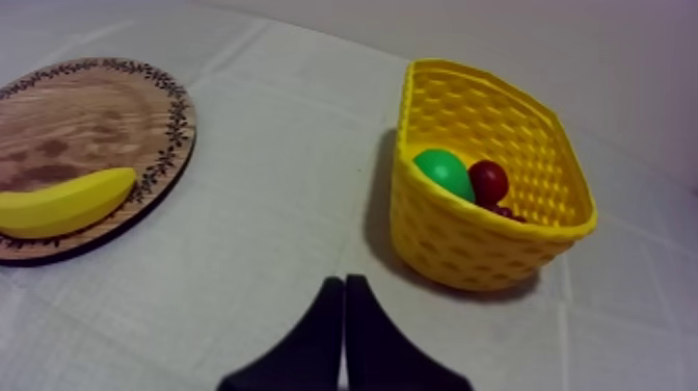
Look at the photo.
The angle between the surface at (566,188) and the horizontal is 85°.
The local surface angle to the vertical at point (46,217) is 26°.
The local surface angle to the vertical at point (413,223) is 11°.
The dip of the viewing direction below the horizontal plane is 45°.
